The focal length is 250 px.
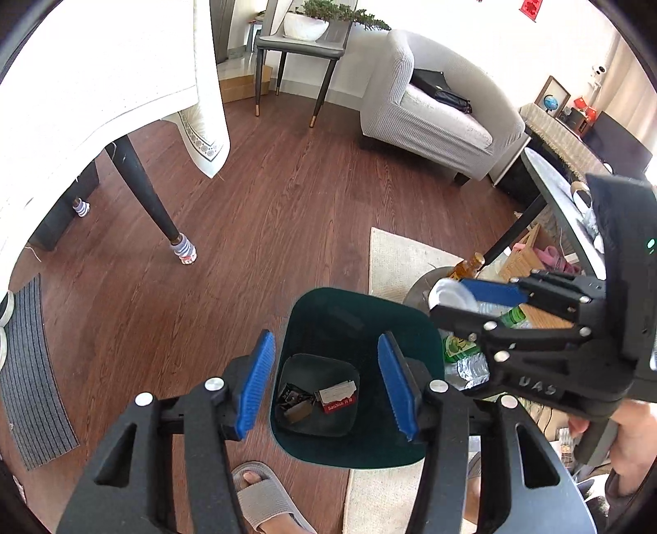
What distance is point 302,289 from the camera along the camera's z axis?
25.16 inches

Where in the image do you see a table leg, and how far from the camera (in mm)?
(143, 193), 358 mm

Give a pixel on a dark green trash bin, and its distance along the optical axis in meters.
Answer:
(353,312), 0.373 meters

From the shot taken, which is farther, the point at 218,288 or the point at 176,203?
the point at 176,203

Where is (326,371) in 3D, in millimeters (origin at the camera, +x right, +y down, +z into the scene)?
(0, 223, 534)

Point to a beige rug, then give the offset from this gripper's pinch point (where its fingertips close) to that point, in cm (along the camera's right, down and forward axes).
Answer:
[402, 254], offset (24.6, -9.1, 65.7)

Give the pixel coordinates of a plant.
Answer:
(320,10)

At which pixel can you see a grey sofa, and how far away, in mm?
(435, 111), 812 mm

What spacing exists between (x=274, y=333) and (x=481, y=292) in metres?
0.479

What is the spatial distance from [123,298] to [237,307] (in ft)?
1.057

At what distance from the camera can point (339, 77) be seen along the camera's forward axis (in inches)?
48.16

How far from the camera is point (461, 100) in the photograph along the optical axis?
89.8cm

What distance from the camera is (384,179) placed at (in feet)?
3.275

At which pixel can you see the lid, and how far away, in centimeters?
(449, 294), 17.2 centimeters

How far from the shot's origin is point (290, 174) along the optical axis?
87.3cm

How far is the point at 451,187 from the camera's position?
1.148 meters

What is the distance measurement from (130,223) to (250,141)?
60.3 cm

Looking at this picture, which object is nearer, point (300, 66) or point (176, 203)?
point (176, 203)

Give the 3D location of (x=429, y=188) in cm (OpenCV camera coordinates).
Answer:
(48.2, -39.0, 106.6)

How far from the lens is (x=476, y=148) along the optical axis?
90.0 cm

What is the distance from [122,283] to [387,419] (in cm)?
70.4

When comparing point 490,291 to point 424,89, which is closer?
point 490,291

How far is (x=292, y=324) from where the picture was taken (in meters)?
0.347
